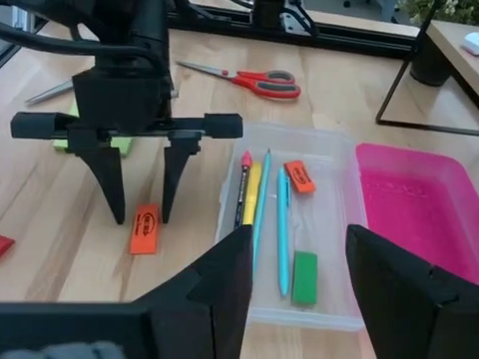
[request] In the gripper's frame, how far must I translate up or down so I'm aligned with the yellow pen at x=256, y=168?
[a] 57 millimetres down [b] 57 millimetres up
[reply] a
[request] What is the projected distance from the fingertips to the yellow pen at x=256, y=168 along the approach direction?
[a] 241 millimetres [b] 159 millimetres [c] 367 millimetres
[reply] a
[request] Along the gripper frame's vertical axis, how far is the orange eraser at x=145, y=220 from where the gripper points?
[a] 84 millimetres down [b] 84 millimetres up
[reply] a
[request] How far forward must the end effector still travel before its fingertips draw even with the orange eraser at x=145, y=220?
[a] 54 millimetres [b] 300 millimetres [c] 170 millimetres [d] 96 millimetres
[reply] c
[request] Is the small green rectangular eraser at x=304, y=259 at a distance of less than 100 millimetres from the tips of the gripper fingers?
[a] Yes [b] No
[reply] b
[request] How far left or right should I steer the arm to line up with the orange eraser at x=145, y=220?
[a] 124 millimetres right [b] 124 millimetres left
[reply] b
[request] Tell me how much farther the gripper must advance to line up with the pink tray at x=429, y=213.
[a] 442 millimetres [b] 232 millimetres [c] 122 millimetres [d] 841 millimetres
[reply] b
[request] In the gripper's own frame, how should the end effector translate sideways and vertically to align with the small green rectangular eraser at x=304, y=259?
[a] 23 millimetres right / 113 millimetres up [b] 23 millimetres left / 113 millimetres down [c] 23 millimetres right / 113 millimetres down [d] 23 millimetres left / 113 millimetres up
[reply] c
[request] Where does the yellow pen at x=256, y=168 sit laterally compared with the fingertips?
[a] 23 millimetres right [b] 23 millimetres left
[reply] b
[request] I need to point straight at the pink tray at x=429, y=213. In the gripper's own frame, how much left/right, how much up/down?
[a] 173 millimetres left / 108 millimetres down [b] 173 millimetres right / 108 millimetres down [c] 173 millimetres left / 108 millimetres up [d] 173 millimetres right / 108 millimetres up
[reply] b
